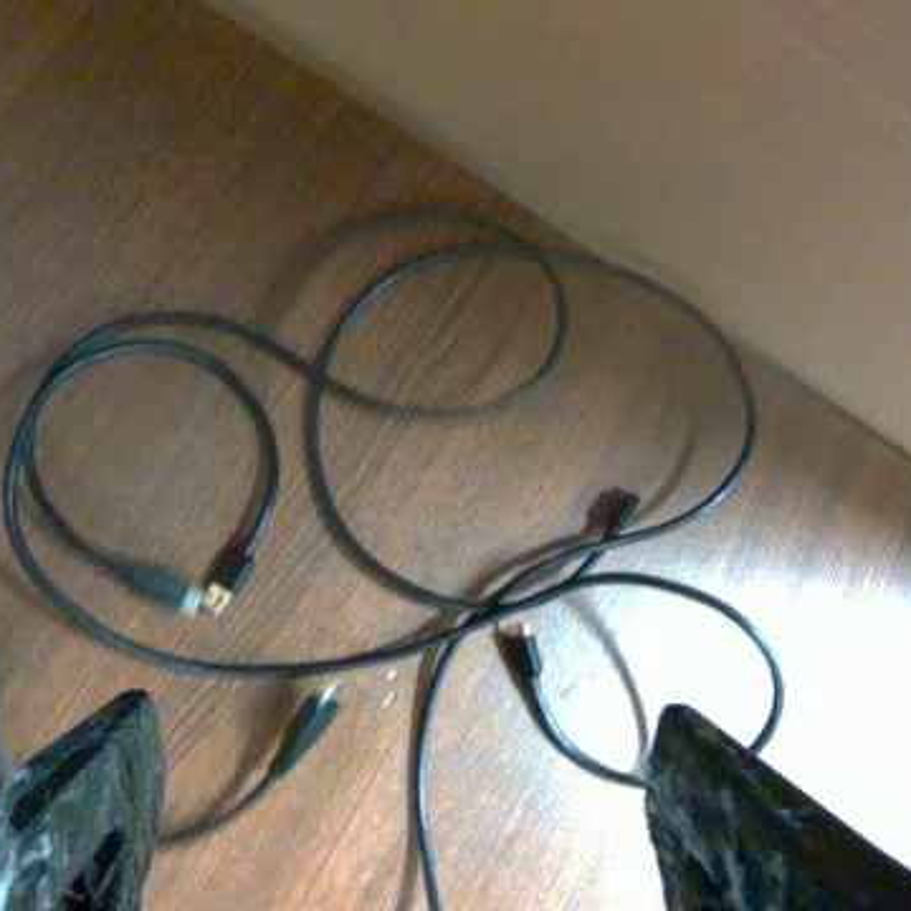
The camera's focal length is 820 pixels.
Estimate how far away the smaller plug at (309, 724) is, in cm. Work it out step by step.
Actual size: about 5.5 cm
Opposite edges: (270, 776), (340, 683)
Size in pixels = sqrt((340 - 270)^2 + (776 - 683)^2) = 116 px
Depth = focal length * actual size / size in pixels = 820 * 5.5 / 116 = 38.9 cm
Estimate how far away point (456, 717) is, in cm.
42.0
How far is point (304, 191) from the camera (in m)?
0.464
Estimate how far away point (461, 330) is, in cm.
46.4
